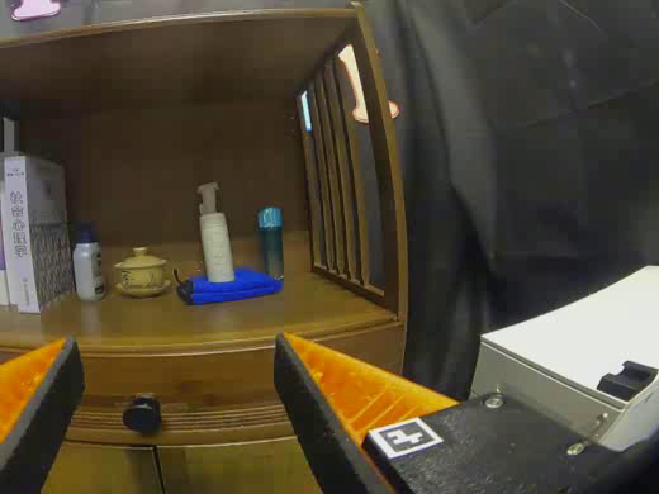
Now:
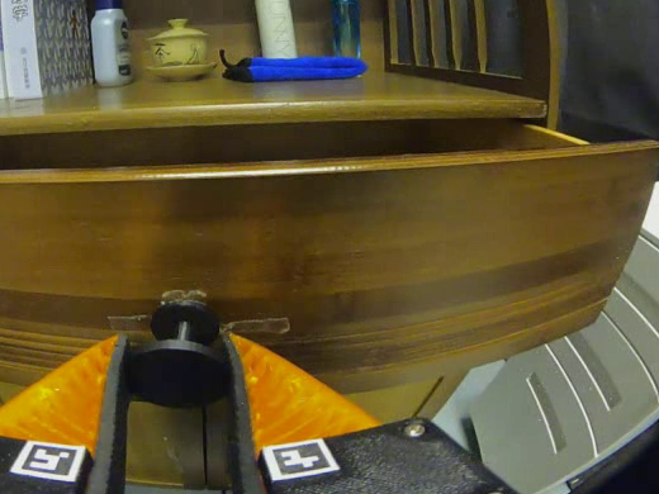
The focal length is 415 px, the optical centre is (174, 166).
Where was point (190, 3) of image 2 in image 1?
[152, 219]
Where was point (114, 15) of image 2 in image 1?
[91, 249]
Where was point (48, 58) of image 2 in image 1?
[42, 283]
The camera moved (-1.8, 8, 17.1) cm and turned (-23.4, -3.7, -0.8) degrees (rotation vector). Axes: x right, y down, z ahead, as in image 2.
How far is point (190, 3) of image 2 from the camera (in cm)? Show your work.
Same point in image 1: (152, 219)
Lens distortion: too large to triangulate
Estimated depth: about 54.7 cm
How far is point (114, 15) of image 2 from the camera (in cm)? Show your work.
Same point in image 1: (91, 249)
Lens distortion: too large to triangulate
Estimated depth: about 43.7 cm
